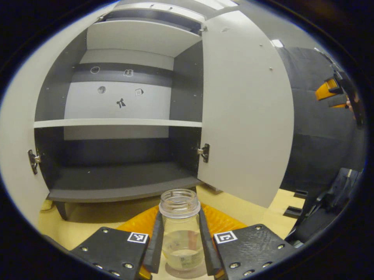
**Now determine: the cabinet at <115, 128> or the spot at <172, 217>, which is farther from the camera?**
the cabinet at <115, 128>

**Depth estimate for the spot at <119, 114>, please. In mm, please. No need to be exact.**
478 millimeters

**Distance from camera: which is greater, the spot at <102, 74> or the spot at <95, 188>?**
the spot at <102, 74>

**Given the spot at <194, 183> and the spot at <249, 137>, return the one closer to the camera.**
the spot at <249, 137>

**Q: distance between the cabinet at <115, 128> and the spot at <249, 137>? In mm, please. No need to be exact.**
490 millimeters

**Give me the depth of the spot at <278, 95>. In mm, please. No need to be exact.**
186 millimeters

